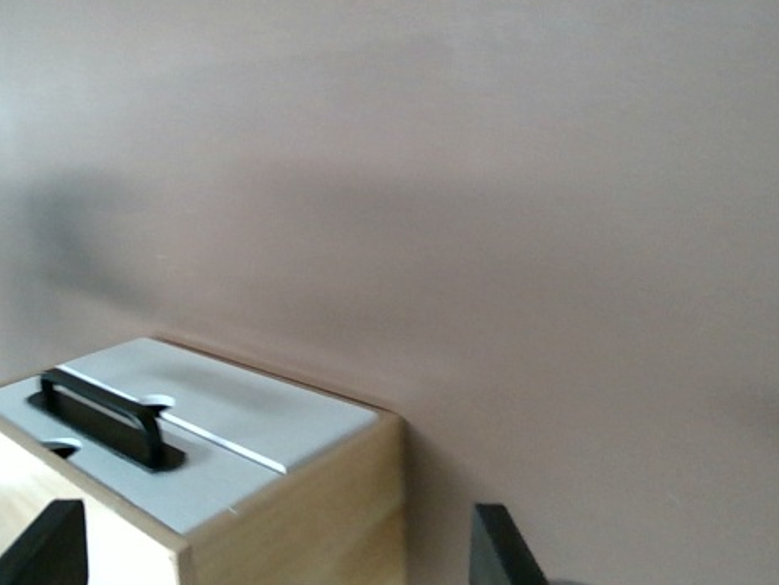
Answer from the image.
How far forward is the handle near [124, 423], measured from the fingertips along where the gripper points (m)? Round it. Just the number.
0.29

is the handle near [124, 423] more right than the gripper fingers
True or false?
false

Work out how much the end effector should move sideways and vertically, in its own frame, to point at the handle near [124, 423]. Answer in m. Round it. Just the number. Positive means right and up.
[-0.13, -0.08]

